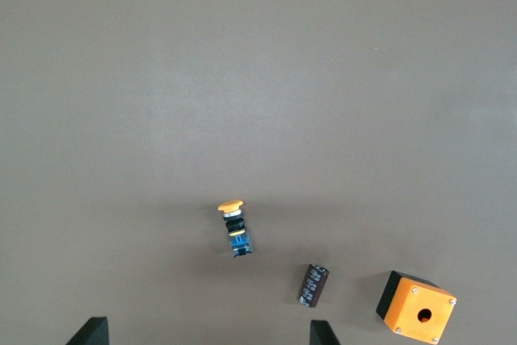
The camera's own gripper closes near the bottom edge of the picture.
**Question:** Is the closest approach of the TCP's axis to the orange-yellow capped button within 1 cm? Reply YES or NO.
**Answer:** NO

**Question:** Report fingertip-to-orange box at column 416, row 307 range. I need it in cm.
**Answer:** My estimate: 43.7 cm.

**Question:** How far is the orange-yellow capped button in front of your fingers, counting only the gripper's forward direction in cm?
**Answer:** It's 34.2 cm.

